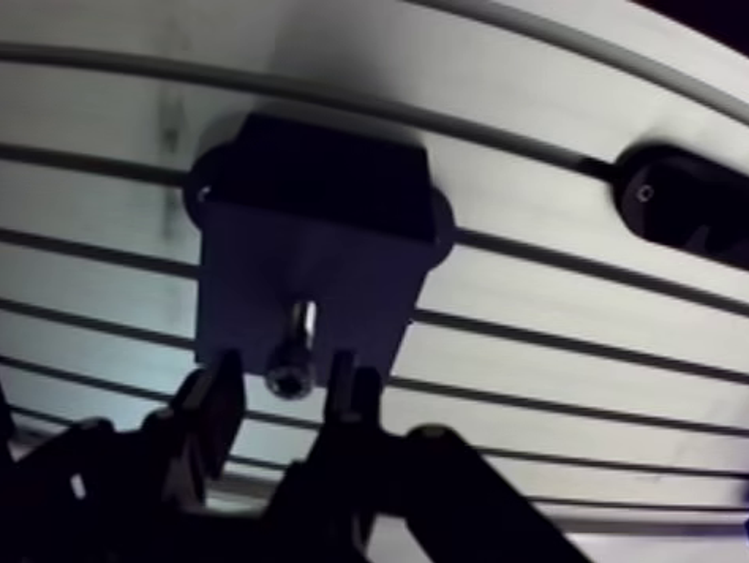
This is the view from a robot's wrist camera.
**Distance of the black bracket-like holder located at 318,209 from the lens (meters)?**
~0.188 m

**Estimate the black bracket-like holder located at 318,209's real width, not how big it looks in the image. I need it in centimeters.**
~7.3 cm

